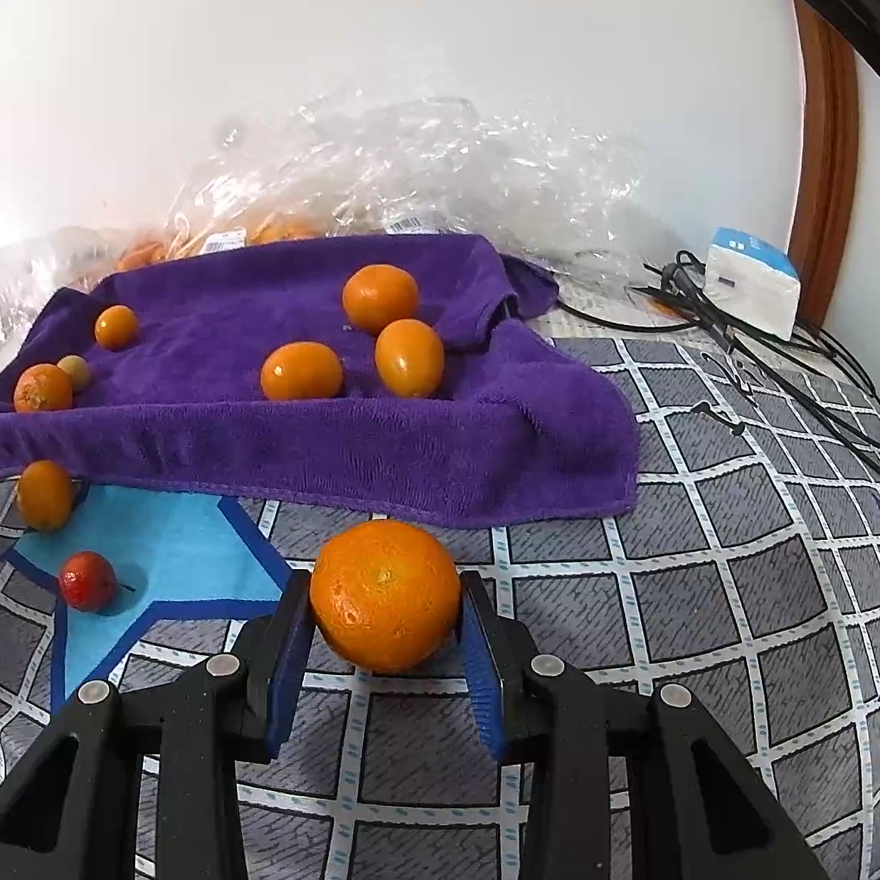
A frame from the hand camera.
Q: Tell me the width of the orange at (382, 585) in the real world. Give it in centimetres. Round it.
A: 4
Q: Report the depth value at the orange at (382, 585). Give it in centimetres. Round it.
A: 10
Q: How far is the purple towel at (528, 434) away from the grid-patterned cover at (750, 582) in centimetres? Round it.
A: 10
